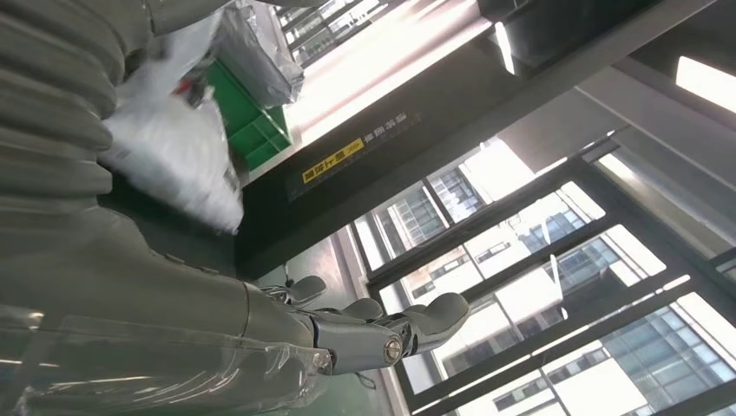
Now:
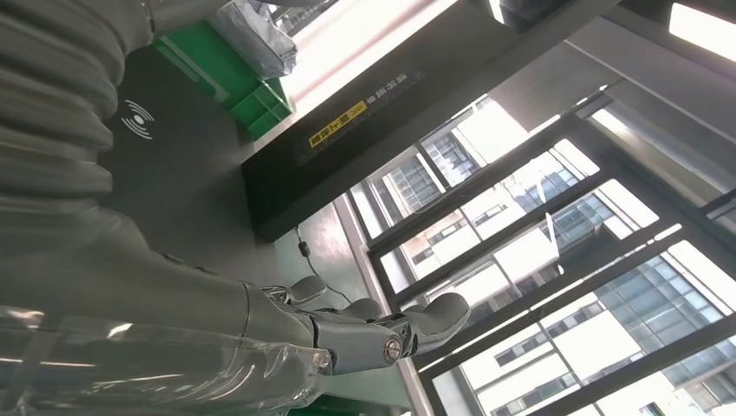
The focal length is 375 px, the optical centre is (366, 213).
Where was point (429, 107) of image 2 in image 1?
[428, 150]
